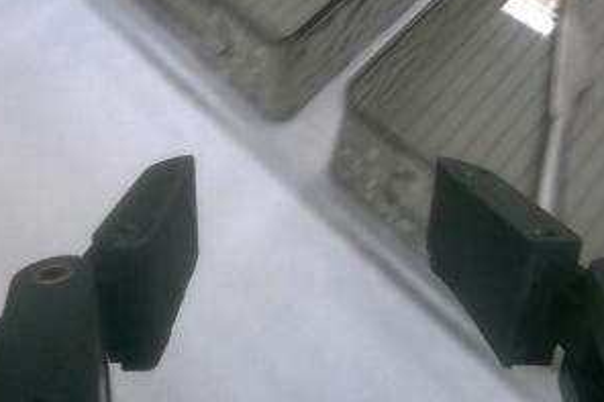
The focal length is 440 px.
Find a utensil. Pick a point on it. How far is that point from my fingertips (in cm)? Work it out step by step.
Where the fingertips would meet: pixel (307, 191), depth: about 11.2 cm
Utensil: pixel (572, 78), depth: about 25.7 cm
Ahead = object depth - fingertip depth = 25.7 - 11.2 = 14.5 cm
Right of the fingertips: about 16.7 cm
Down from the fingertips: about -5.5 cm
Straight-line distance = sqrt(ahead^2 + right^2 + down^2) = sqrt(14.5^2 + 16.7^2 + (-5.5)^2) = 22.8 cm
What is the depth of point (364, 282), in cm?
21.7
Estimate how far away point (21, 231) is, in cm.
22.7
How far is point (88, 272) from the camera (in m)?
0.065
